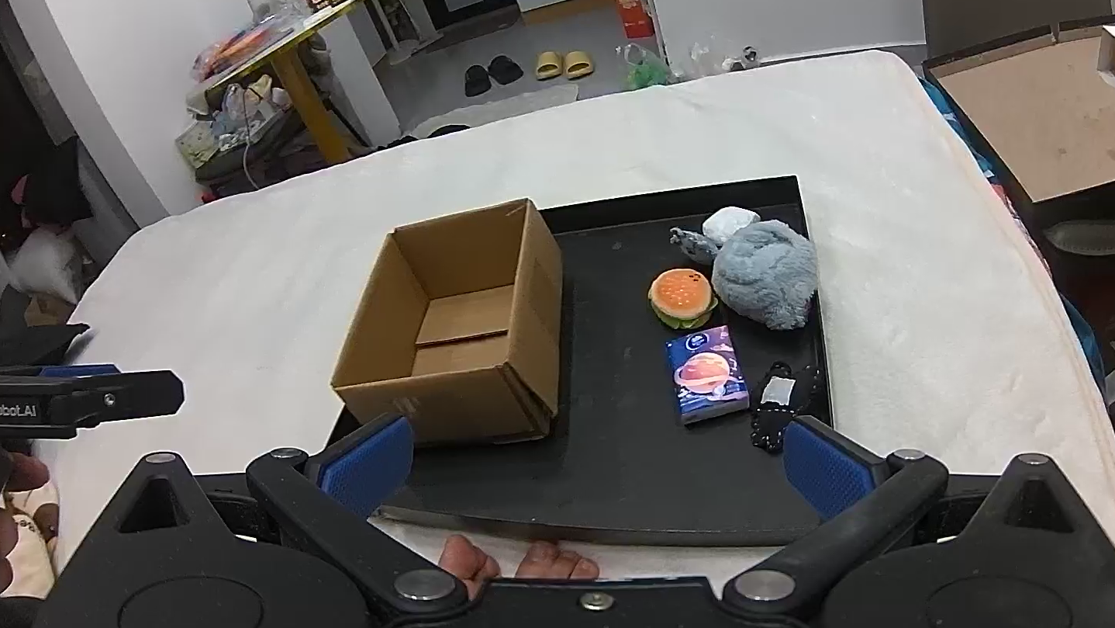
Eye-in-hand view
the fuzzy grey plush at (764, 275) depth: 0.380 metres
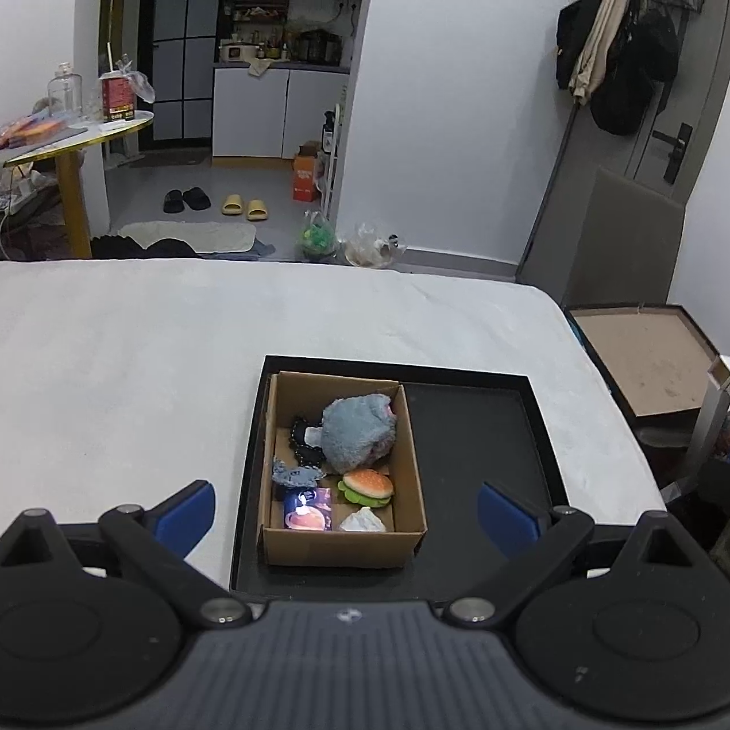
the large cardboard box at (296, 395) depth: 0.465 metres
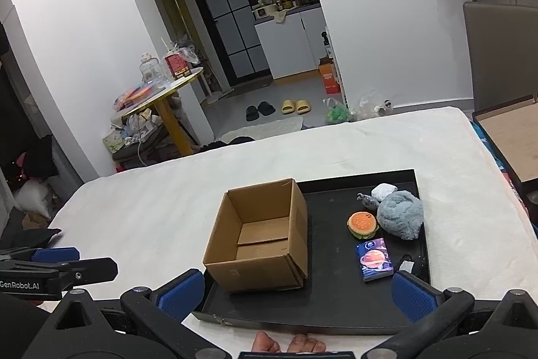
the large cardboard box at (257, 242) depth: 0.538 metres
